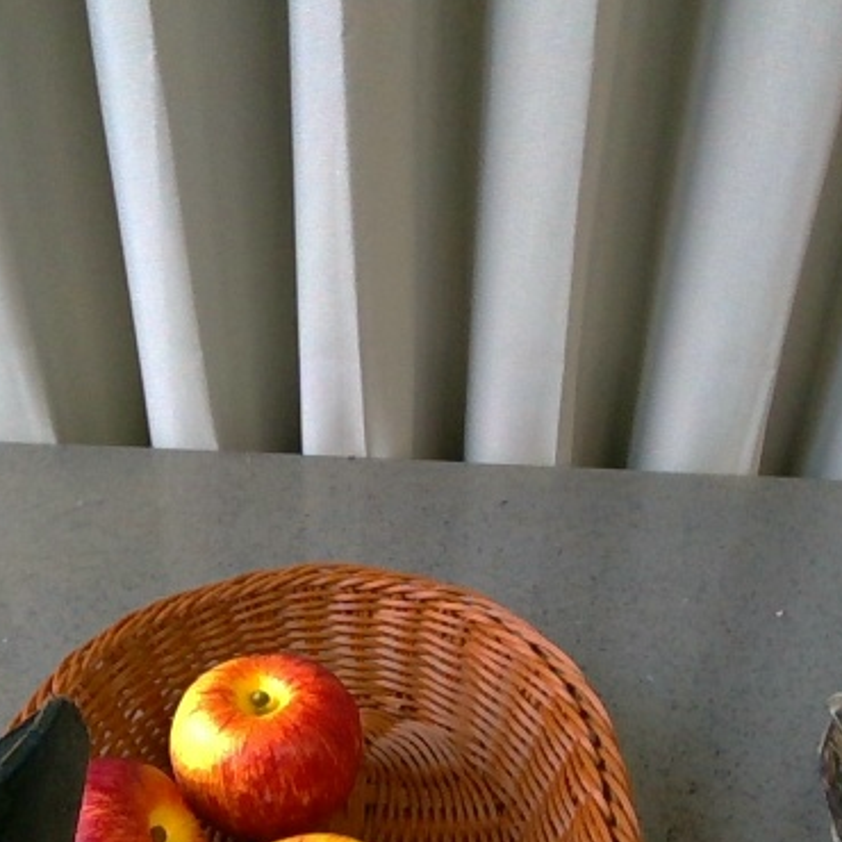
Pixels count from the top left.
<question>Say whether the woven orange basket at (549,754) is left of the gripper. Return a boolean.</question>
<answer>False</answer>
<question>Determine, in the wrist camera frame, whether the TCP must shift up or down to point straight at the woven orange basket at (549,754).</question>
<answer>Down</answer>
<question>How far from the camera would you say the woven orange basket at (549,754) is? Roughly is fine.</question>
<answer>About 36 cm</answer>
